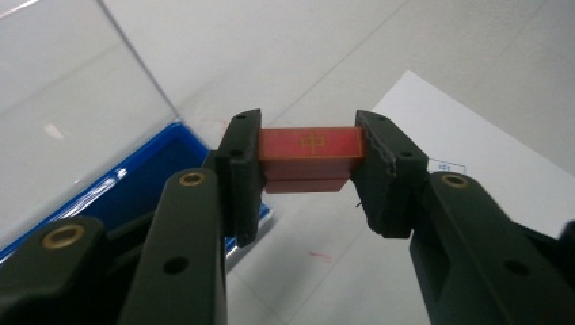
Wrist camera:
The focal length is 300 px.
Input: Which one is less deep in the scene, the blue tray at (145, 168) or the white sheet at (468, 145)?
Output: blue tray
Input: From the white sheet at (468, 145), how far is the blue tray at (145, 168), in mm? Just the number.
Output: 216
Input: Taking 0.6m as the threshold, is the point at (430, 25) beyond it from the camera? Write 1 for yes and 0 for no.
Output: 0
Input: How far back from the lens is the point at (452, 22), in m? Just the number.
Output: 0.257
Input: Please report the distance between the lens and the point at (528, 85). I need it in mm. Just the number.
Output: 233
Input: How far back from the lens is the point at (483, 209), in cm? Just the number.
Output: 6.7
